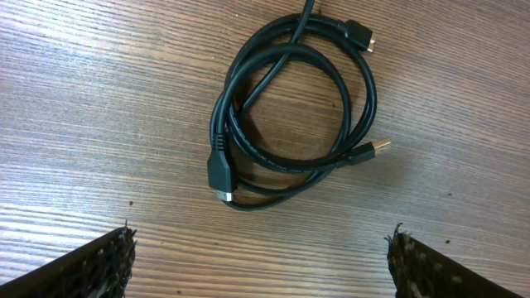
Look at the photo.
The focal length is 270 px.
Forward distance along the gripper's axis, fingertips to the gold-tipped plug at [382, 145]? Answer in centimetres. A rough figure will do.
Close to 10 centimetres.
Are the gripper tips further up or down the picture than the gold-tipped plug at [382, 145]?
In the picture, the gripper tips appear further down.
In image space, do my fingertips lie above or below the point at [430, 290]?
In the shot, the fingertips are above the point at [430, 290].
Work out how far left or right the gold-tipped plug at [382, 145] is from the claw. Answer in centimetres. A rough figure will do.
About 8 centimetres to the right.
